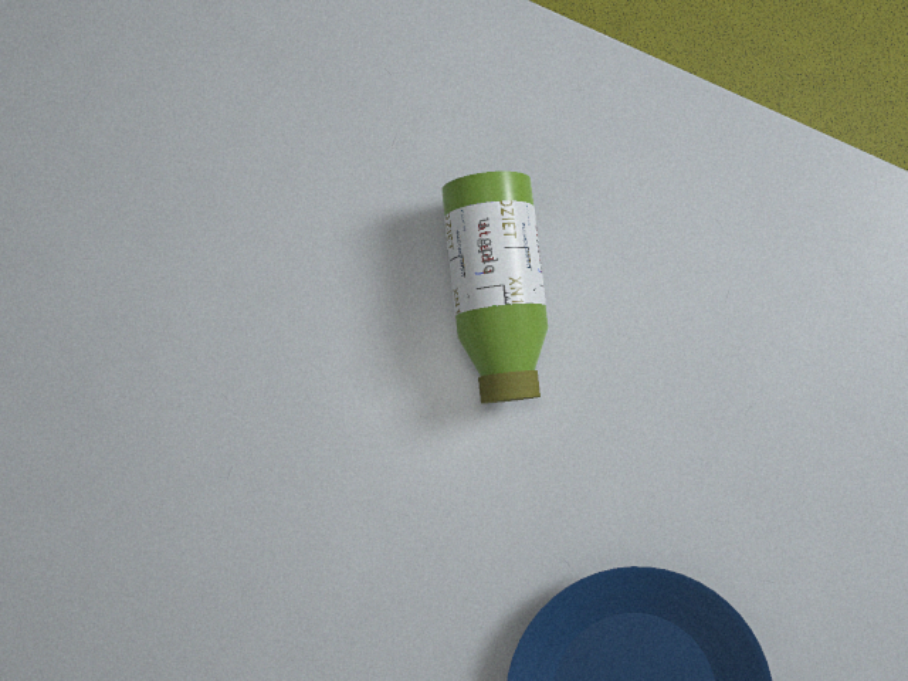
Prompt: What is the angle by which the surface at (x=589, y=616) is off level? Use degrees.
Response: 27°

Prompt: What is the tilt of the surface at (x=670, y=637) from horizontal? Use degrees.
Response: 0°

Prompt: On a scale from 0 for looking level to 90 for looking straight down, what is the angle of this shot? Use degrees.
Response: 84°

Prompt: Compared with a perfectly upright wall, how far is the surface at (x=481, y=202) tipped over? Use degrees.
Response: 78°

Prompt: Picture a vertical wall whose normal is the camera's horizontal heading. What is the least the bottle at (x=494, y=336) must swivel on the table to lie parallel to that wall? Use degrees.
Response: 84°

